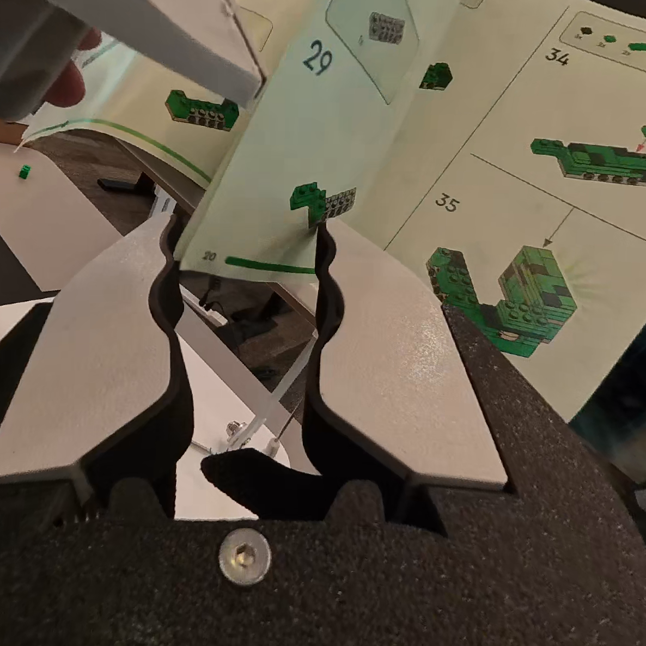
the surface at column 273, row 505 camera depth ... 196 millimeters
d_depth(the surface at column 205, row 358, the surface at column 592, row 511) ... 330 millimeters
camera depth of the surface at column 256, row 257 ... 122 millimeters
3D dist the surface at column 256, row 257 to the surface at column 205, row 358 ... 297 millimeters
farther one between the surface at column 95, row 430 and the surface at column 421, row 253 ... the surface at column 421, row 253
depth at the surface at column 463, row 524 ... 65 millimeters
direct distance the surface at column 592, row 511–the surface at column 463, row 524 ... 18 millimeters
